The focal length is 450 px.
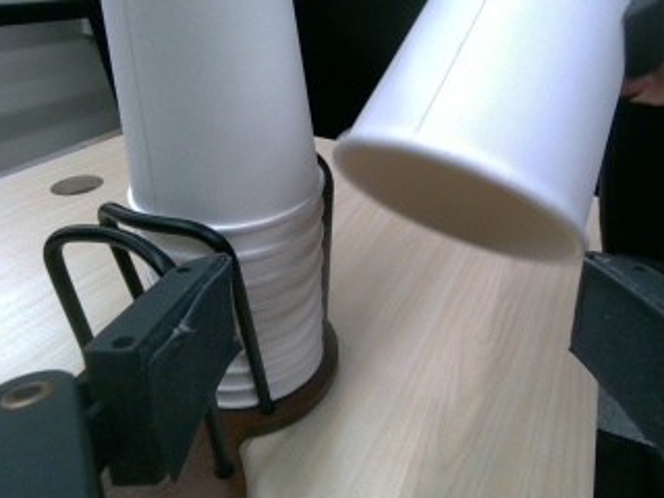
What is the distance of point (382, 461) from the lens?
9.05 inches

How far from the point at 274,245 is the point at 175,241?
0.040 meters

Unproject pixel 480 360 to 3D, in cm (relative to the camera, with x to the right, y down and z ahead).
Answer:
(9.6, 7.2, 28.5)

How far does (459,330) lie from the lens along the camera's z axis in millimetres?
307

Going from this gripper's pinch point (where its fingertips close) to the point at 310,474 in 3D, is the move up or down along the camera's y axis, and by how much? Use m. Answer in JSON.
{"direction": "down", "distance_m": 0.105}

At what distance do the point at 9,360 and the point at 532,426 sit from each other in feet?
1.037

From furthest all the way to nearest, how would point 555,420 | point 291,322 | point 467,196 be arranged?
point 555,420 > point 291,322 > point 467,196

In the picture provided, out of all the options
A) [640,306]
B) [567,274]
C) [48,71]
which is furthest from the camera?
[48,71]

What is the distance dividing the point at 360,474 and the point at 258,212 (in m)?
0.141

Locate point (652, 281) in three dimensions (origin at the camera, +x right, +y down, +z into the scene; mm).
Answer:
(52, 5, 69)

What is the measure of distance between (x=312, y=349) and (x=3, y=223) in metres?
0.347

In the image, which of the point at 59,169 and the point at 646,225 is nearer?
the point at 646,225

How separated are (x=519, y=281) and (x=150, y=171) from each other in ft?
0.944

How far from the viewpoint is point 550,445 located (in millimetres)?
235

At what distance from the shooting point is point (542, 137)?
4.22 inches

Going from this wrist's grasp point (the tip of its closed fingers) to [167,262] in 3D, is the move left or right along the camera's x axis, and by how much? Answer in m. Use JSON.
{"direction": "left", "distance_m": 0.073}

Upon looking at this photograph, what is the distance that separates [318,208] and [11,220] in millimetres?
363

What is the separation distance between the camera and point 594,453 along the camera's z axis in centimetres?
23.0

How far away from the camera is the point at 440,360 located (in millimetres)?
285

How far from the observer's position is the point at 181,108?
0.162 metres

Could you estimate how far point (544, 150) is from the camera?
107mm

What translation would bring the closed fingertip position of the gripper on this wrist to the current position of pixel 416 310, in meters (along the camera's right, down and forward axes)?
(0.044, 0.037, 0.213)

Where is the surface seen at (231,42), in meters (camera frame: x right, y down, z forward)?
(-0.034, -0.071, 0.156)

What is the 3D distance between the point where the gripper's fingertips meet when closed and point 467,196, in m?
0.030

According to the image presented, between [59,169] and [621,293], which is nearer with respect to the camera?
[621,293]

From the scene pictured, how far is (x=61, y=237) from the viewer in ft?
0.573

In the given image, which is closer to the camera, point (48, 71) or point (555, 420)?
point (555, 420)
